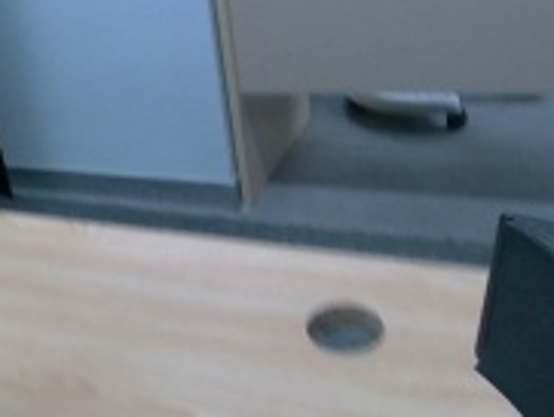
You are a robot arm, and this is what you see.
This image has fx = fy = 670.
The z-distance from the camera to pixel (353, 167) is 1906 millimetres.
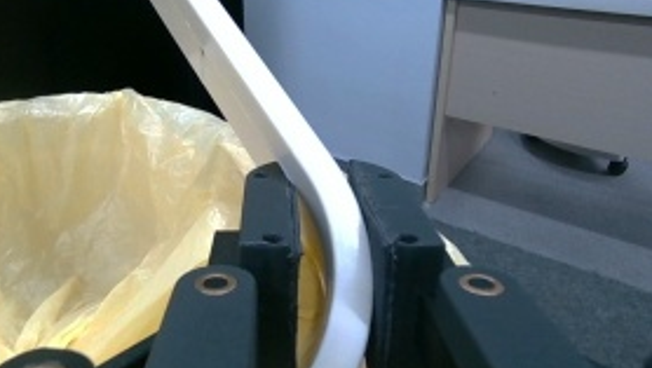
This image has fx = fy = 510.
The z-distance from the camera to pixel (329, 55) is 1651 millimetres.
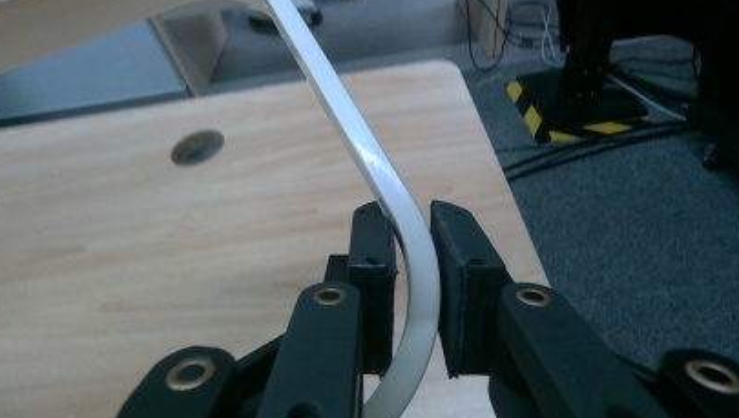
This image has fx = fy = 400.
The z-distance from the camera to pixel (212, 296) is 250 millimetres.
